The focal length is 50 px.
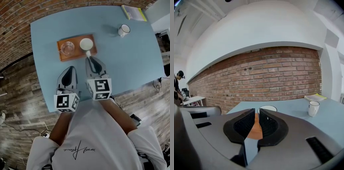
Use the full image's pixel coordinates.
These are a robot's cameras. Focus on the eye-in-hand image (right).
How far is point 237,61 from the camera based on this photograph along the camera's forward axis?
2.089 feet

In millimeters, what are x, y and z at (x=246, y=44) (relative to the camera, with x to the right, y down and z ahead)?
(-138, -452, 458)

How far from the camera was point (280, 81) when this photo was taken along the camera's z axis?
1.879 feet

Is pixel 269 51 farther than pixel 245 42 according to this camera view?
Yes

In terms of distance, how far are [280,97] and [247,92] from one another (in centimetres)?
42.1

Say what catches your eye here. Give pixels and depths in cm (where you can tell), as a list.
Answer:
- white cup (313,109)
- table (291,111): 35.5 cm

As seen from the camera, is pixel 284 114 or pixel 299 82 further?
pixel 299 82

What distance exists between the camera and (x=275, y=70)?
56.9 centimetres

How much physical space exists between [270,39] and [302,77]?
56.6 cm

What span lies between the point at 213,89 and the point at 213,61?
55.2 centimetres

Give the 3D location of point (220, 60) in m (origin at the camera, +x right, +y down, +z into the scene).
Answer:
(-0.603, -0.390, 0.620)

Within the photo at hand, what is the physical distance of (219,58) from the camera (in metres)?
0.563

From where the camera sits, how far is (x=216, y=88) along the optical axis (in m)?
0.769

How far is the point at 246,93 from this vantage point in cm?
66.3

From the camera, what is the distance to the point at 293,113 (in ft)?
1.077

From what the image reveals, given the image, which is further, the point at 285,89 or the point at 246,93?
the point at 246,93

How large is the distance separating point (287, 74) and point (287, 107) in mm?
367

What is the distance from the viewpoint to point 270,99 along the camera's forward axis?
61.2 cm
